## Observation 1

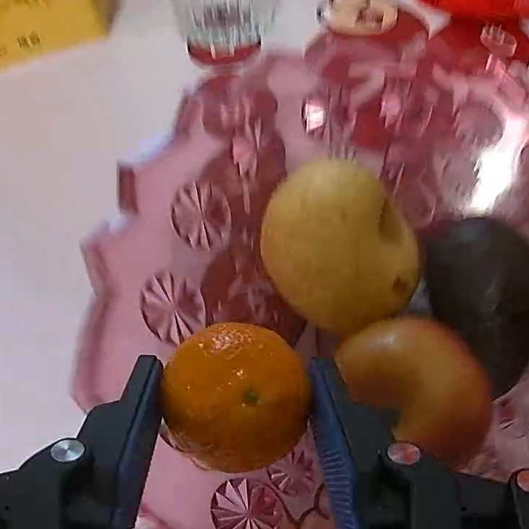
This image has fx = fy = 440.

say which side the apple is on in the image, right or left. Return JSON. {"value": "right"}
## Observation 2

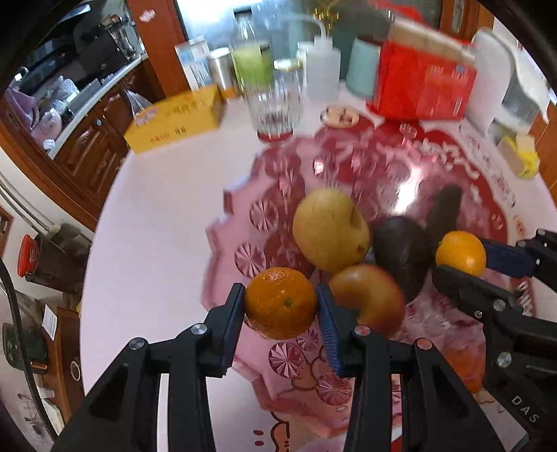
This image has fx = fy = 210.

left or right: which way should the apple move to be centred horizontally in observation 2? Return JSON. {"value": "left"}
